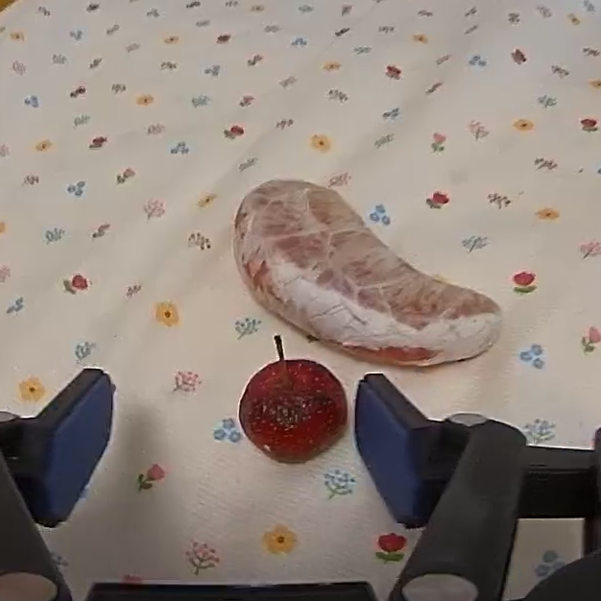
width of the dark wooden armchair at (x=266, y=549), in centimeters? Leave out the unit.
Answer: no dark wooden armchair visible
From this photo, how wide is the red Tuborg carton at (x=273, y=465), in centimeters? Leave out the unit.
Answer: not found
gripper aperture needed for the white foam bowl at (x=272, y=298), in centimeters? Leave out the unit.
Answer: not found
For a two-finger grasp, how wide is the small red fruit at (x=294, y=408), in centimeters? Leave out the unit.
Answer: 2.5
